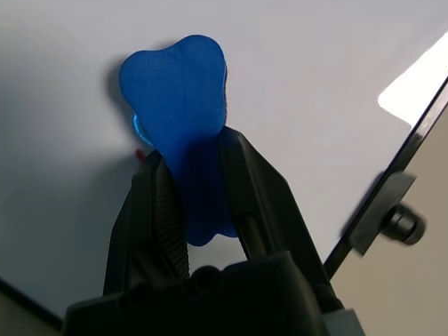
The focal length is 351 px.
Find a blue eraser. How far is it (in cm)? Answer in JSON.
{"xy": [179, 109], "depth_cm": 12.9}
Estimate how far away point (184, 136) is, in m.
0.129
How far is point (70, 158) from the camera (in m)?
0.164
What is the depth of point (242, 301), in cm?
6.1
